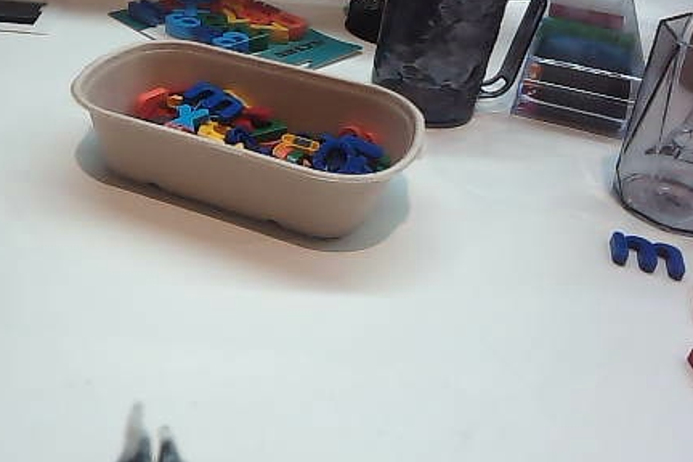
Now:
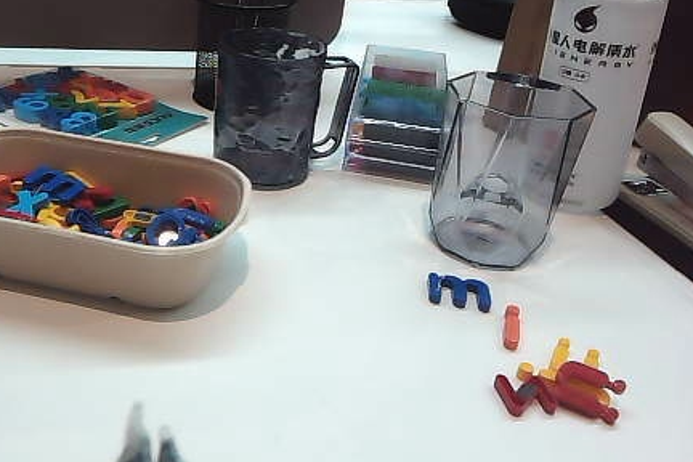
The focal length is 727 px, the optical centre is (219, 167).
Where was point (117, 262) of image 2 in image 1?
[282, 184]
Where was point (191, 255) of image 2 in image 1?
[359, 186]
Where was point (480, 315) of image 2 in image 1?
[671, 282]
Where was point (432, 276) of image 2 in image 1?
[617, 236]
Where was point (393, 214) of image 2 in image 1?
[571, 164]
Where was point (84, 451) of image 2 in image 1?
[246, 369]
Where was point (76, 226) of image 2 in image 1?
[240, 144]
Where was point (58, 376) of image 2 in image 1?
[217, 292]
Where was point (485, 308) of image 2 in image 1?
[677, 276]
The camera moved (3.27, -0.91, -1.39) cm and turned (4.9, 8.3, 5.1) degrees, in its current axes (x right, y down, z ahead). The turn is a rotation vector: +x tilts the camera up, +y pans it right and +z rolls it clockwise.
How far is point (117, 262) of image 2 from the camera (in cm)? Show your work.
In image 1: (282, 184)
Lens distortion: small
With the camera's turn undone = (282, 184) rotated by (-4.9, -8.3, -5.1) degrees = (181, 245)
Disparity in x = 181 - 117 = 64 px
Pixels from centre = 181 - 219 = -38 px
Depth = (focal length * move right - pixels from centre * move ahead) / disparity = (727 * 3.27 - (-38) * (-1.39)) / 64 = (2377.29 - 52.82) / 64 = 2324.47 / 64 = 36.3 cm
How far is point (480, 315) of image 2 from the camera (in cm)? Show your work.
In image 1: (671, 282)
Lens distortion: small
With the camera's turn undone = (671, 282) rotated by (-4.9, -8.3, -5.1) degrees = (552, 302)
Disparity in x = 552 - 480 = 72 px
Pixels from centre = 552 - 219 = 333 px
Depth = (focal length * move right - pixels from centre * move ahead) / disparity = (727 * 3.27 - 333 * (-1.39)) / 72 = (2377.29 - (-462.87)) / 72 = 2840.16 / 72 = 39.4 cm
